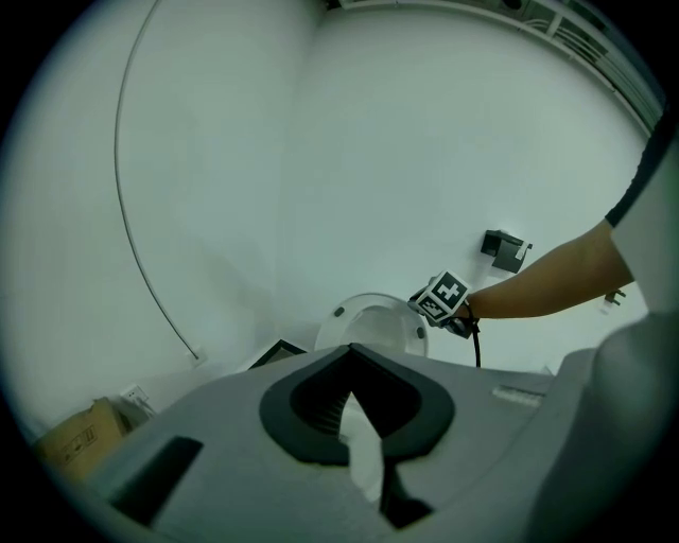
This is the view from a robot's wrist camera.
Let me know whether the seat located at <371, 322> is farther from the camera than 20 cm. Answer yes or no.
Yes.
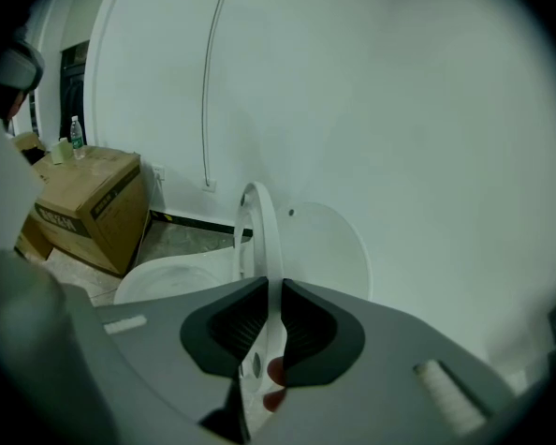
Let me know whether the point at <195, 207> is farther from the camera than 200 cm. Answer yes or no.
No.
